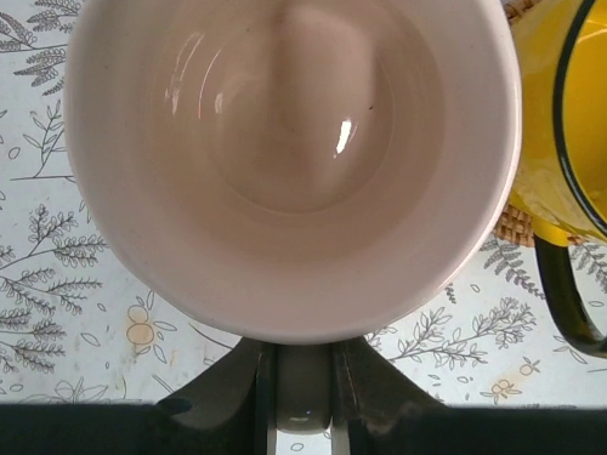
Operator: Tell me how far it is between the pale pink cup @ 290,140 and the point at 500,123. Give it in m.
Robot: 0.054
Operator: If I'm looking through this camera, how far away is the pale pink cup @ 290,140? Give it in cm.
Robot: 12.6
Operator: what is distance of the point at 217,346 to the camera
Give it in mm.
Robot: 222
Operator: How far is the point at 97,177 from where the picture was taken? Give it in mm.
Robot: 92
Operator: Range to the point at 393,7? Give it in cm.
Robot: 10.5
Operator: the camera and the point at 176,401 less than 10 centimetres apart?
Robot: yes
